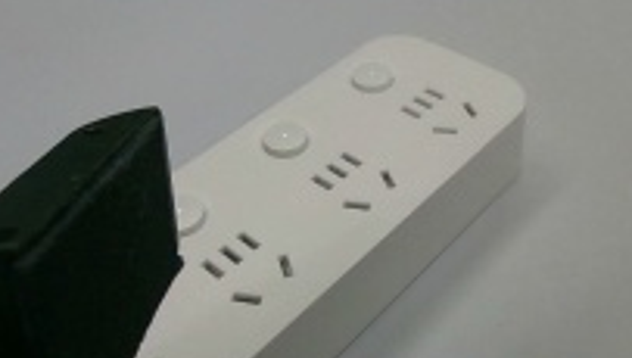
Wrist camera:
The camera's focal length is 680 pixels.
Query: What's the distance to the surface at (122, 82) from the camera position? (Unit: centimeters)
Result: 30.4 centimeters.
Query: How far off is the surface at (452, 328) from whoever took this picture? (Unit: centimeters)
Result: Close to 19.4 centimeters.
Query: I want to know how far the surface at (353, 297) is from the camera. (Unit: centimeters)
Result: 18.3 centimeters from the camera.
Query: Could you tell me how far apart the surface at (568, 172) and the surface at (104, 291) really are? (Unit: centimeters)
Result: The distance is about 19.0 centimeters.
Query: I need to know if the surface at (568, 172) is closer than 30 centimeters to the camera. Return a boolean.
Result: true
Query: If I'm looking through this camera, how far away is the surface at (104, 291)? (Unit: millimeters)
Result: About 86 millimeters from the camera.
